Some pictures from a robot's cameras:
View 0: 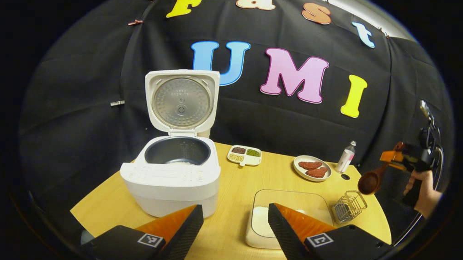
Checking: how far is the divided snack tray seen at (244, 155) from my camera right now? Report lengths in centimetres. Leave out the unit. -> 67.2
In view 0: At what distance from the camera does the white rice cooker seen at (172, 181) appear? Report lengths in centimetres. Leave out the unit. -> 24.0
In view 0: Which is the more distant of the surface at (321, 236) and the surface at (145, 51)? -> surface at (145, 51)
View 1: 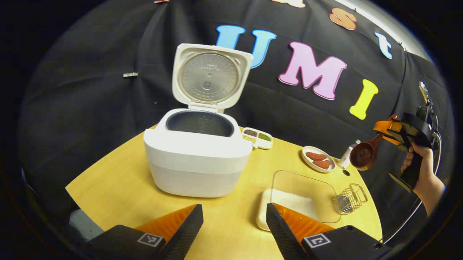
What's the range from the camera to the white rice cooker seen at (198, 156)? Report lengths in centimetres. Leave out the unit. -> 24.5
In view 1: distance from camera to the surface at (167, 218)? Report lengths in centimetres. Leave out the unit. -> 9.7
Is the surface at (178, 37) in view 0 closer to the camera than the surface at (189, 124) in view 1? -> No.
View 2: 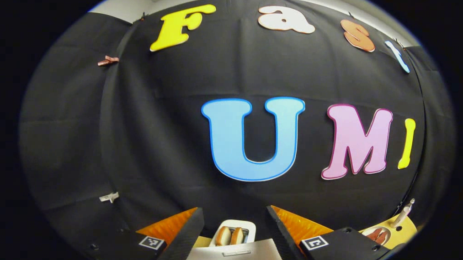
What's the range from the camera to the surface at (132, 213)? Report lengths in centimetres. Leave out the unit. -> 45.8
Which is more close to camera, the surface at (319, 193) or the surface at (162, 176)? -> surface at (319, 193)
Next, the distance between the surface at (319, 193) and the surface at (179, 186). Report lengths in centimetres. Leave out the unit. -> 51.9
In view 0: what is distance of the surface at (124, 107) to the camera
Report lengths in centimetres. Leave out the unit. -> 77.7
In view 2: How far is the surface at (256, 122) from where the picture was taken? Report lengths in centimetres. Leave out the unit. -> 45.9
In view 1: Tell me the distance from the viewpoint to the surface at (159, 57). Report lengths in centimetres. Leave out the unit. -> 73.0
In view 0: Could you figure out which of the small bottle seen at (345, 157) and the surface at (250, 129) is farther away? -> surface at (250, 129)
